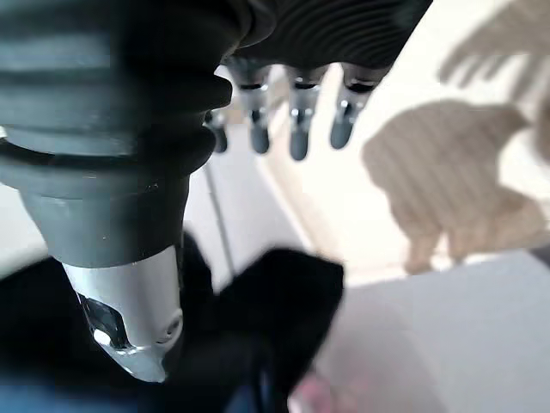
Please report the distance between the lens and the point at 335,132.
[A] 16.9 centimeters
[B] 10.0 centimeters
A
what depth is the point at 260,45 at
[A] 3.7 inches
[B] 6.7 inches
A
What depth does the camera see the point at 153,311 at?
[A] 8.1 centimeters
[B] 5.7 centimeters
A
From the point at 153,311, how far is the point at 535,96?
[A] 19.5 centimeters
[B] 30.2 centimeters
B
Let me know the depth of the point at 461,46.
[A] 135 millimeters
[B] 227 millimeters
B
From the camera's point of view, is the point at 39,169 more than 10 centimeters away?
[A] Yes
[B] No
B
